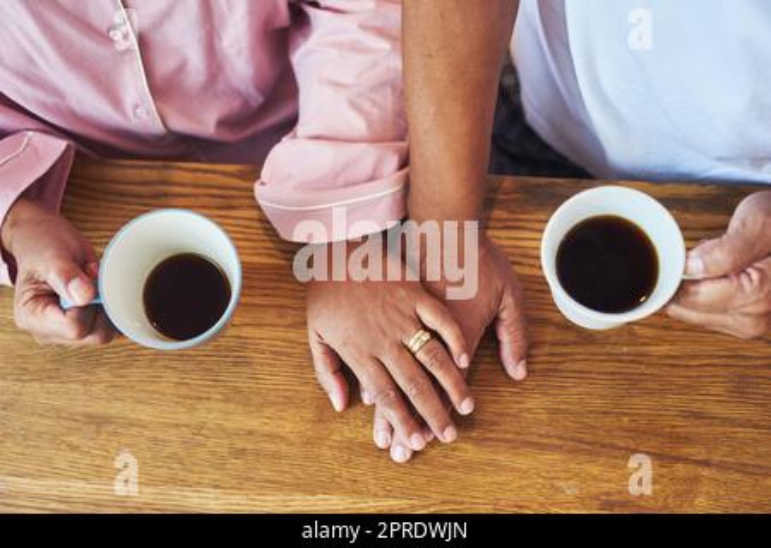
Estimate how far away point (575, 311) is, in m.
0.622
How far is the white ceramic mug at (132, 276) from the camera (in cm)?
59.6
